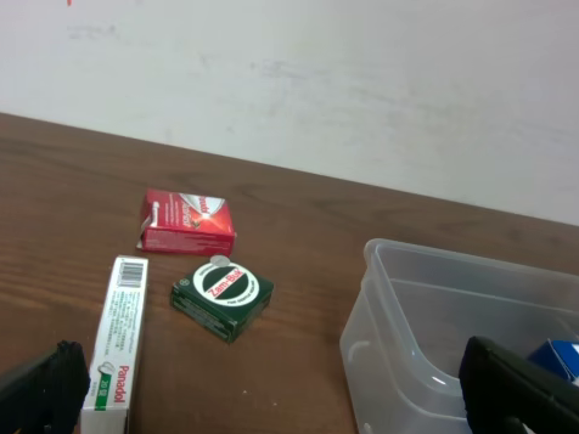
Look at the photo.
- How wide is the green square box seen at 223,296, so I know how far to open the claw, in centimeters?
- 6.4 cm.
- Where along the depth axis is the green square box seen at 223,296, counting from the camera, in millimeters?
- 320 mm.
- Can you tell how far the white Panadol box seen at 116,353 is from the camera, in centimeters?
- 22.2 cm.
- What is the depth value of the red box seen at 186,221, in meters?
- 0.385 m.
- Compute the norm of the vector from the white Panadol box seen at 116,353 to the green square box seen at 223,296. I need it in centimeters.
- 11.1 cm.
